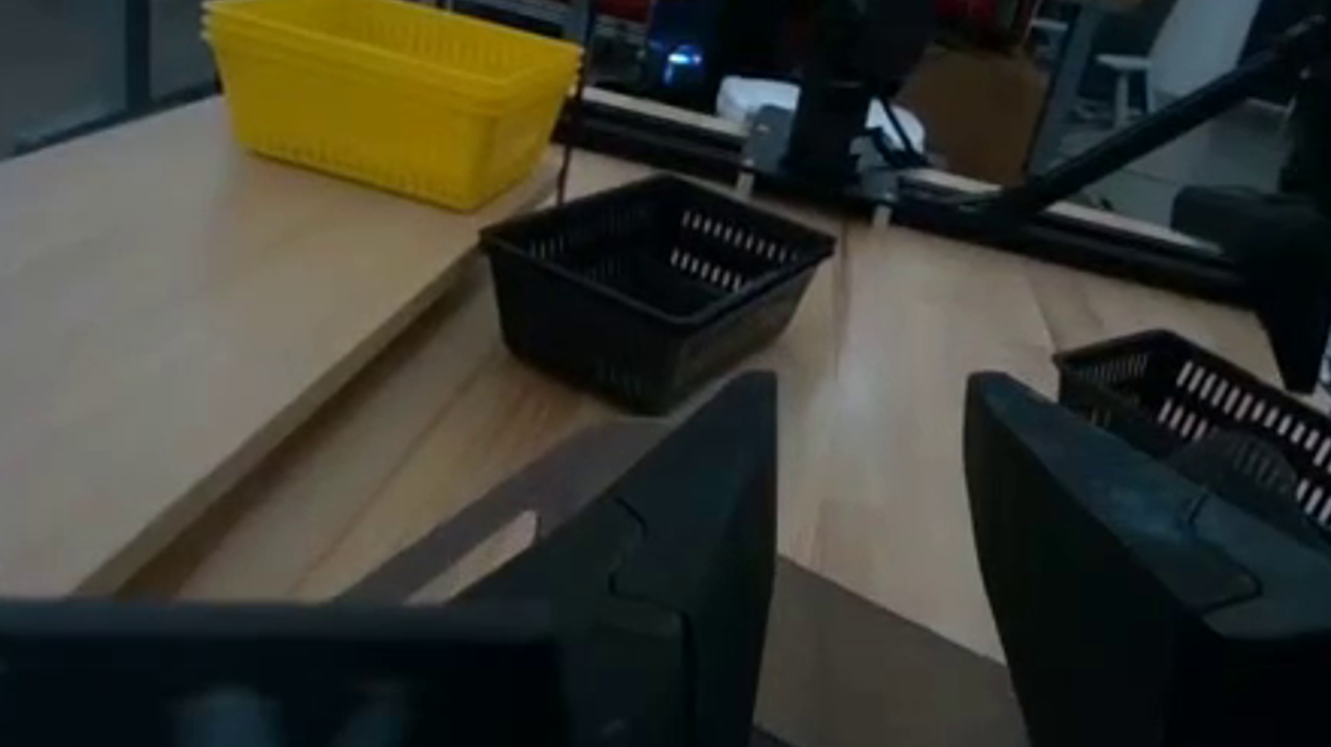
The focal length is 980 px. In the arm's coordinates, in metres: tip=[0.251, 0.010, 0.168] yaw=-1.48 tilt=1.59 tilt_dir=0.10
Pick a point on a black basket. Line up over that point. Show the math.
Black basket: at (1123, 376)
Spot straight below the gripper: below the image
Gap right in the image ≈ 0.197 m
Gap up in the image ≈ 0.377 m
Image right, in the arm's axes = (cos(yaw), sin(yaw)) = (cos(-1.48), sin(-1.48)) = (0.091, -0.996)
Image up, in the arm's axes = (-sin(yaw), cos(yaw)) = (0.996, 0.091)
Move = gap right × image right + gap up × image up = 0.197 × (0.091, -0.996) + 0.377 × (0.996, 0.091) = (0.393, -0.162) m
Target = tip + move = (0.251, 0.010) + (0.393, -0.162) = (0.644, -0.152) m
Length of the move = √(0.393² + (-0.162)²) = 0.425 m
Lined up before the move (within 0.02 m)? 0.425 ≥ 0.02, so no
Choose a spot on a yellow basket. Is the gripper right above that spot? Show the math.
Yellow basket: at (388, 92)
Spot straight below the gripper: below the image
Gap right in the image ≈ -0.196 m
Gap up in the image ≈ 0.362 m
Image right, in the arm's axes = (cos(yaw), sin(yaw)) = (cos(-1.48), sin(-1.48)) = (0.091, -0.996)
Image up, in the arm's axes = (-sin(yaw), cos(yaw)) = (0.996, 0.091)
Move = gap right × image right + gap up × image up = -0.196 × (0.091, -0.996) + 0.362 × (0.996, 0.091) = (0.343, 0.228) m
Target = tip + move = (0.251, 0.010) + (0.343, 0.228) = (0.594, 0.238) m
Length of the move = √(0.343² + 0.228²) = 0.412 m
Lined up (within 0.02 m)? 0.412 ≥ 0.02, so no
